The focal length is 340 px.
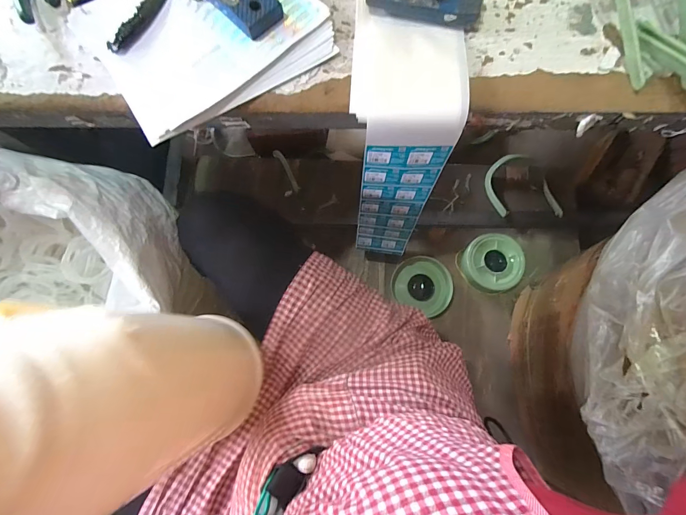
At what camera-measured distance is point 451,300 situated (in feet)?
2.956

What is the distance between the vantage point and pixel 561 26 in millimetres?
399

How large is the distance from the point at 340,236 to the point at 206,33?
614 mm

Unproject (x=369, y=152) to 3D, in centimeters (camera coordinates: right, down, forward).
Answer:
(3.5, -13.7, 43.8)

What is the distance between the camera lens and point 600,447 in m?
0.395

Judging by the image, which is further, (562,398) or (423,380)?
(562,398)

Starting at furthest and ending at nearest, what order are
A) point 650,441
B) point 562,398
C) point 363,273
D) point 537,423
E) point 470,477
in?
point 363,273, point 537,423, point 562,398, point 650,441, point 470,477

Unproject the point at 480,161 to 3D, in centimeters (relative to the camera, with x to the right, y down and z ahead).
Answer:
(47.1, -33.0, 113.0)

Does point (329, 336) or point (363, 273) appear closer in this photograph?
point (329, 336)

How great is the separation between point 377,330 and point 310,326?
94 mm

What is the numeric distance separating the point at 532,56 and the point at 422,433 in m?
0.438

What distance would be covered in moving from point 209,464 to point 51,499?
301 millimetres

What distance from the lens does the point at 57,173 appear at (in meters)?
0.469

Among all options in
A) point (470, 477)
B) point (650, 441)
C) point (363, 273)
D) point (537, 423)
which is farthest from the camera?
point (363, 273)

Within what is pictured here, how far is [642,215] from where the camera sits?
42.3 centimetres

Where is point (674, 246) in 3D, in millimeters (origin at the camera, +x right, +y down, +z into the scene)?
(371, -13, 365)

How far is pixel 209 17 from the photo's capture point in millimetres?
400

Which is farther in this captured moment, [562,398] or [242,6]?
[562,398]

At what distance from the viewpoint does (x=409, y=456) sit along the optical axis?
10.24 inches

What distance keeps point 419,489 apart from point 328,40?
44.8 cm

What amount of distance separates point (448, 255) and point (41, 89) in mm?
864

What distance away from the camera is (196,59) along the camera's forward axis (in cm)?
39.4

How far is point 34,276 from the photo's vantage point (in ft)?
1.621
